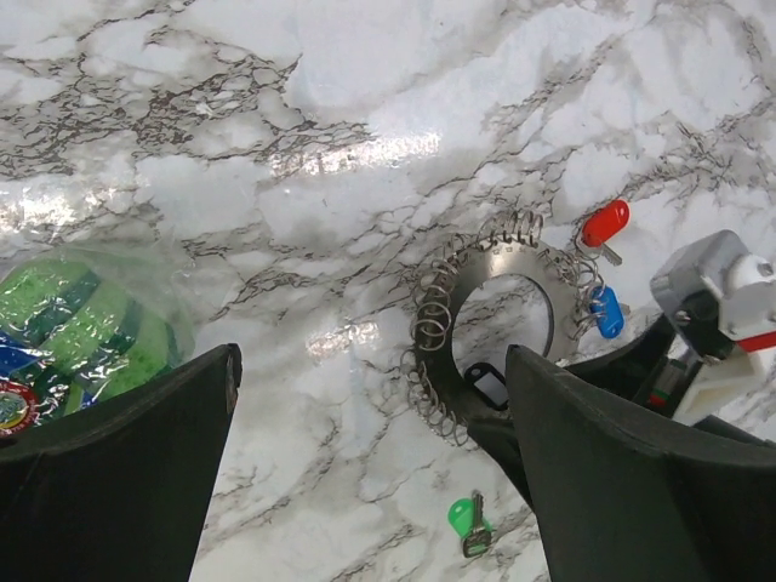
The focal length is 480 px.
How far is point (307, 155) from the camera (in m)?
0.259
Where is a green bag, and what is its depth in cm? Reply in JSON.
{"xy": [85, 326], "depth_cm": 16.8}
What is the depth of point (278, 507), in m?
0.288
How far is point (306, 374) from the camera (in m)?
0.281
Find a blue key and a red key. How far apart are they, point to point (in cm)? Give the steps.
Blue key: at (606, 312), depth: about 36.6 cm
Red key: at (602, 223), depth: about 34.6 cm
Offset in the image plane: about 6.7 cm
Depth offset = 36.6 - 34.6 = 2.0 cm
Total distance = sqrt(offset in the image plane^2 + depth offset^2) = sqrt(6.7^2 + 2.0^2) = 7.0 cm
